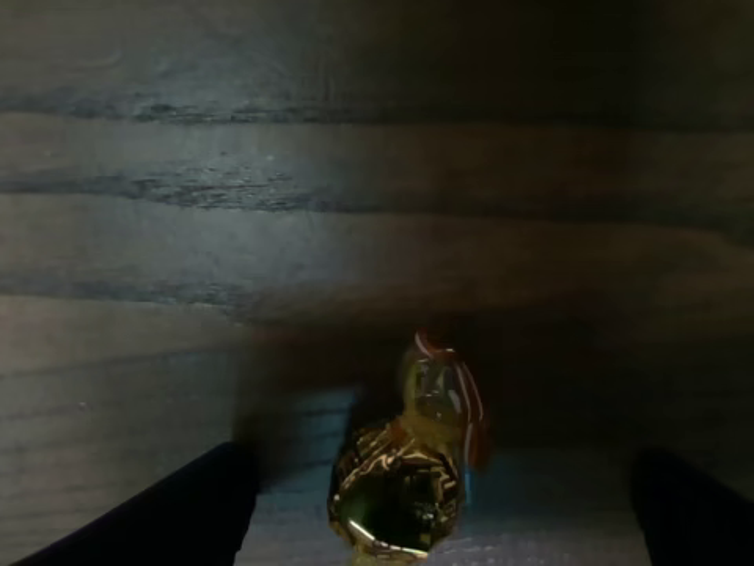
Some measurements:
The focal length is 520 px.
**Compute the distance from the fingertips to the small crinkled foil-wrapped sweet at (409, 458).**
0.017 m

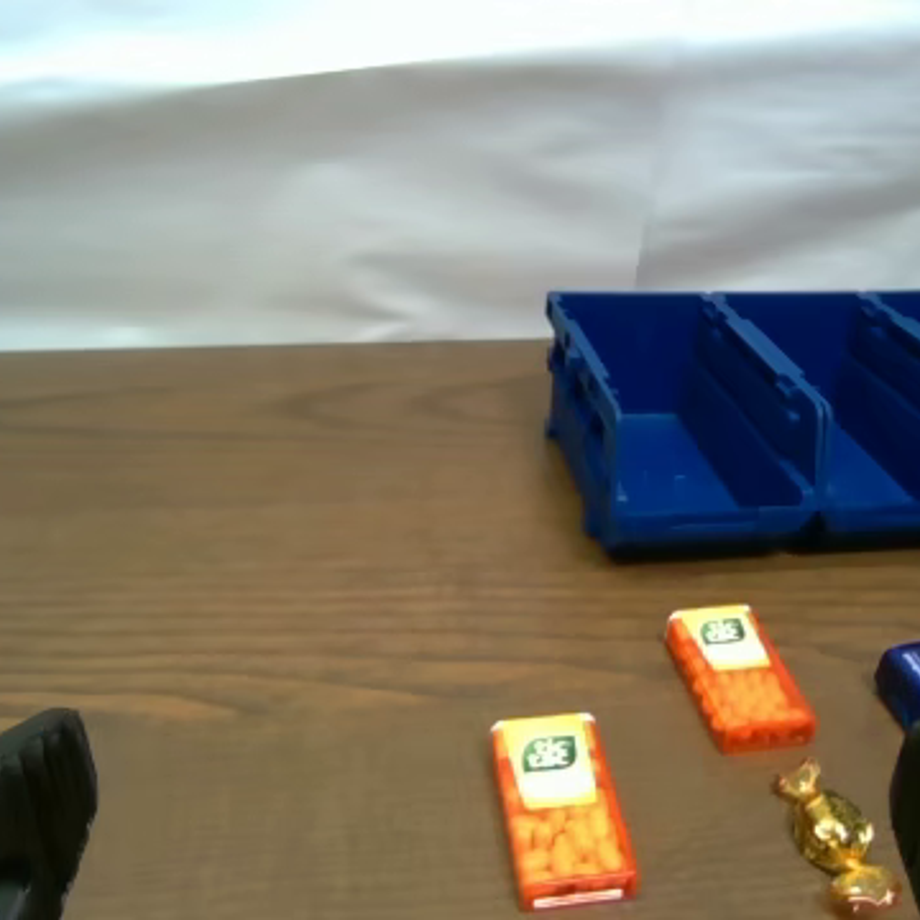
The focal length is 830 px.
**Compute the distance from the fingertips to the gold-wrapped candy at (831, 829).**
0.230 m

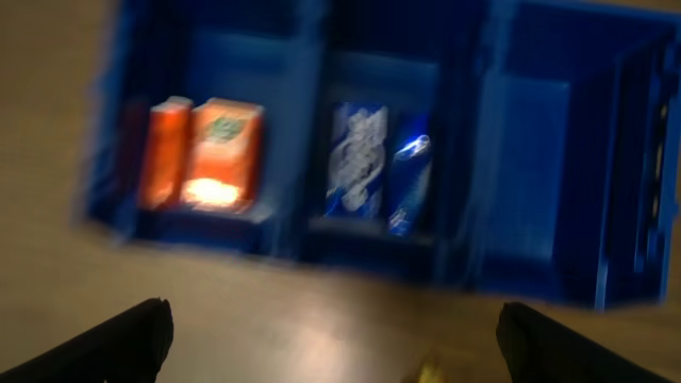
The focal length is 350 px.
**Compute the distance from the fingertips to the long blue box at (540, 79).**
0.252 m

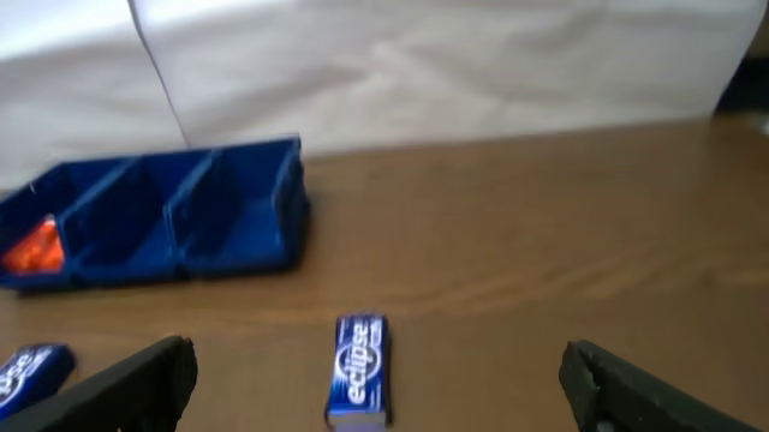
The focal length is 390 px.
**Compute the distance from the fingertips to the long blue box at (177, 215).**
0.308 m

